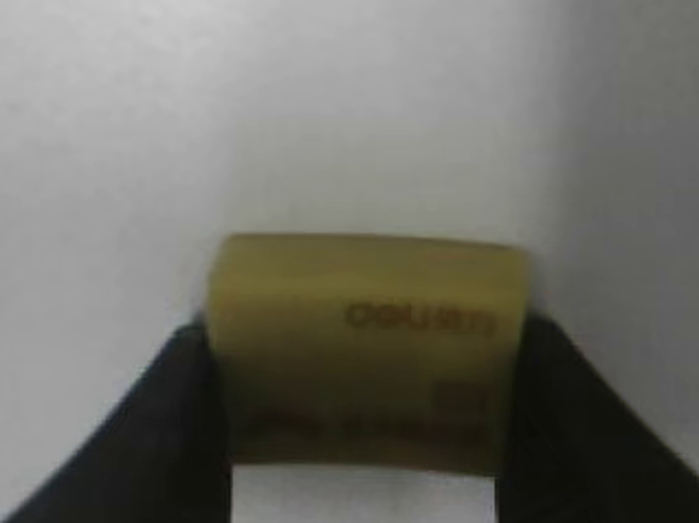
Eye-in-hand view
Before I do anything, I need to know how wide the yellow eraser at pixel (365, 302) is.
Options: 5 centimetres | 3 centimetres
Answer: 3 centimetres
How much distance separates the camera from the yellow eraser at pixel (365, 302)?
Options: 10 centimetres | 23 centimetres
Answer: 10 centimetres
